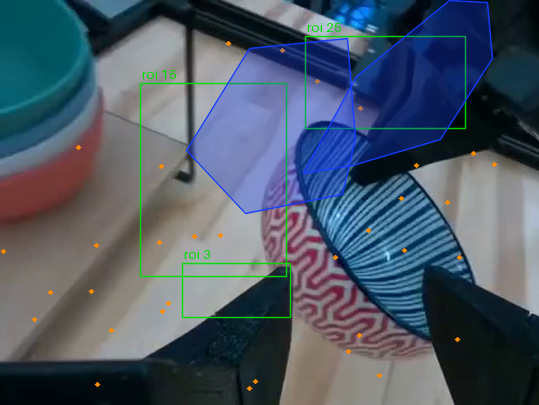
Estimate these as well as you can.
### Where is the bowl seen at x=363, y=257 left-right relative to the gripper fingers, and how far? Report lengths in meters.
right 0.014 metres

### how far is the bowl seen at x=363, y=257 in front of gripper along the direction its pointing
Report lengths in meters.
about 0.115 metres

